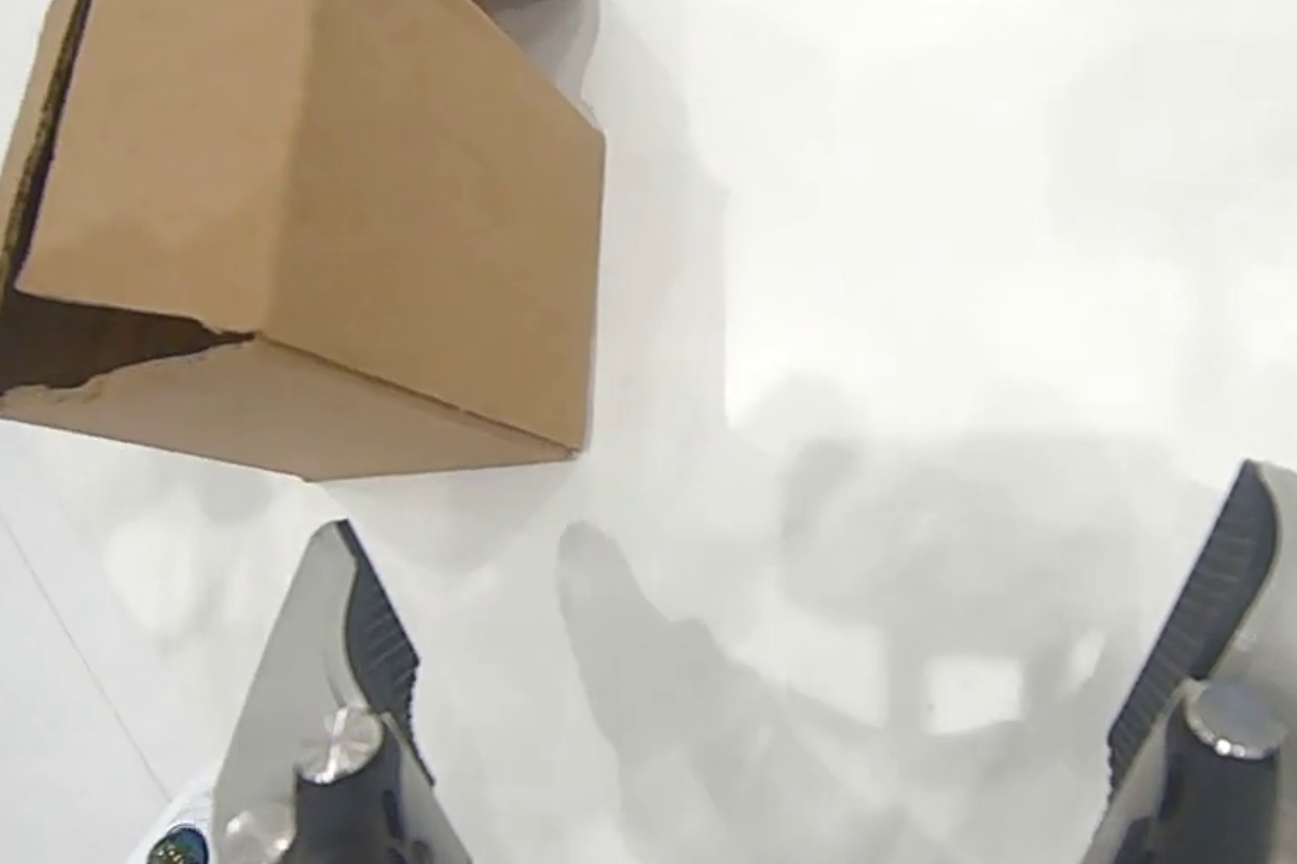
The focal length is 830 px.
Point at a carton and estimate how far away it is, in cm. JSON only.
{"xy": [318, 172], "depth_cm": 11.9}
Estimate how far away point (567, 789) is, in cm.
17.3
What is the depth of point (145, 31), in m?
0.119
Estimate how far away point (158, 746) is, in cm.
98.9
